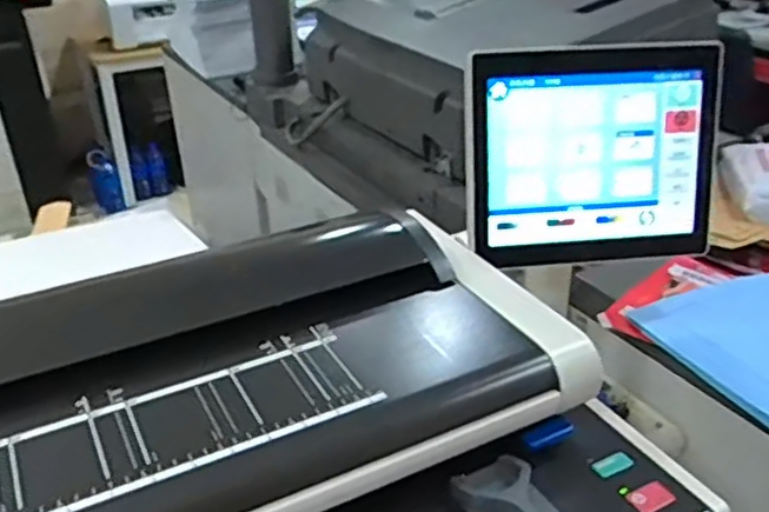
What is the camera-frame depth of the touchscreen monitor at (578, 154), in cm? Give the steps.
Opposite edges: (466, 154), (714, 154)
Physical span parallel to the image plane ≈ 28.3 cm
Span in the image = 714 − 466 = 248 px
Focal length ≈ 750 px
Distance from the camera = focal length × physical span / span in the image = 750 × 28.3 / 248 = 85.6 cm
